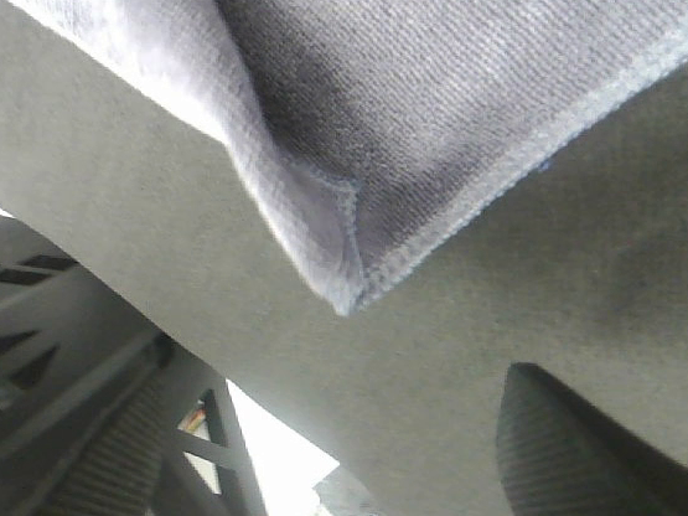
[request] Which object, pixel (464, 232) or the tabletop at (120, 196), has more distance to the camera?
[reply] the tabletop at (120, 196)
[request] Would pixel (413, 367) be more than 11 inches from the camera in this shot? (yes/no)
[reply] no
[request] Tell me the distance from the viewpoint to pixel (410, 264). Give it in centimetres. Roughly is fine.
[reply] 16 centimetres
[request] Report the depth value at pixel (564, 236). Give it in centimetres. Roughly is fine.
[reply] 15 centimetres
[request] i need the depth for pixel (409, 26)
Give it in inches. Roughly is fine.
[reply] 5 inches
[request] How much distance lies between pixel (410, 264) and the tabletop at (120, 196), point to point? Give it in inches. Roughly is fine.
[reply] 4 inches
